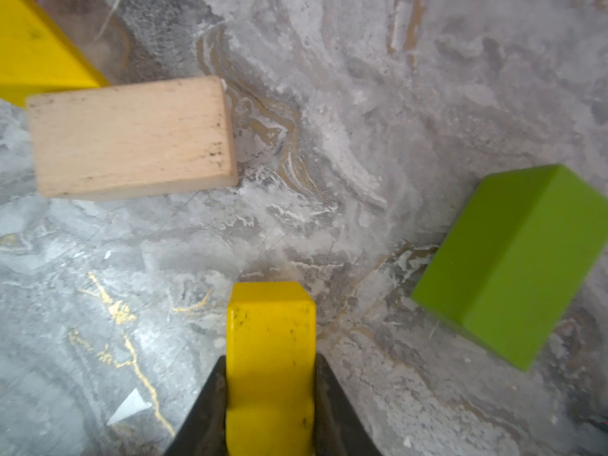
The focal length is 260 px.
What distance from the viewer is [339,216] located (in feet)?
0.37

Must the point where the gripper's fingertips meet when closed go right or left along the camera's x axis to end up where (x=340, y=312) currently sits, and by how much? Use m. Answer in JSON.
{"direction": "right", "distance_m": 0.027}

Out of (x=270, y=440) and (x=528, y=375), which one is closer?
(x=270, y=440)

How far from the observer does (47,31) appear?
0.07 meters

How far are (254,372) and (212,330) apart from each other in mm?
41

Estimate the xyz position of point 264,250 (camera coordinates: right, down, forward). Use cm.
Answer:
(-1.8, 0.9, 10.9)

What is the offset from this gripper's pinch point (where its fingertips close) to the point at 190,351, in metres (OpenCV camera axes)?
(-0.037, 0.000, 0.010)

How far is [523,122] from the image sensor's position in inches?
5.01

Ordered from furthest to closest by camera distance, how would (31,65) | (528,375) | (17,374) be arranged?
(528,375)
(17,374)
(31,65)

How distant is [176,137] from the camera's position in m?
0.07

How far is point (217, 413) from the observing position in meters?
0.07

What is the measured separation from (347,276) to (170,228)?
7.9 cm

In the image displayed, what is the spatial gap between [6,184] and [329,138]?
136 mm

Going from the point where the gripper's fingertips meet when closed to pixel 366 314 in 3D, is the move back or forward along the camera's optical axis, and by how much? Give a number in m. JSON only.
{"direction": "forward", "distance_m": 0.023}

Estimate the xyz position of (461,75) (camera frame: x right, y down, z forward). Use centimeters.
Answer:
(6.8, -6.3, 12.2)

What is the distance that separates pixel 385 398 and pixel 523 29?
6.51 inches

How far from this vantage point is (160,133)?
0.242ft

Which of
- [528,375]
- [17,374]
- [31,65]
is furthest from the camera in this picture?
[528,375]

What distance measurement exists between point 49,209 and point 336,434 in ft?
0.42

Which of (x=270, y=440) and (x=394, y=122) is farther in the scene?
(x=394, y=122)

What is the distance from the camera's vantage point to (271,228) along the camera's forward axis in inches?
4.30

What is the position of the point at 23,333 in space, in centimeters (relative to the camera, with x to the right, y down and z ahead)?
(-11.7, 4.1, 9.3)

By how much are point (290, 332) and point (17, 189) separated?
12.3cm

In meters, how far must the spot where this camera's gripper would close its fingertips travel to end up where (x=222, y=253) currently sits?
0.05

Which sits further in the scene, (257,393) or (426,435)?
(426,435)

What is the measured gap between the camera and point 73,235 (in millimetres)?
95

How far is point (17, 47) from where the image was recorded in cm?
6.6
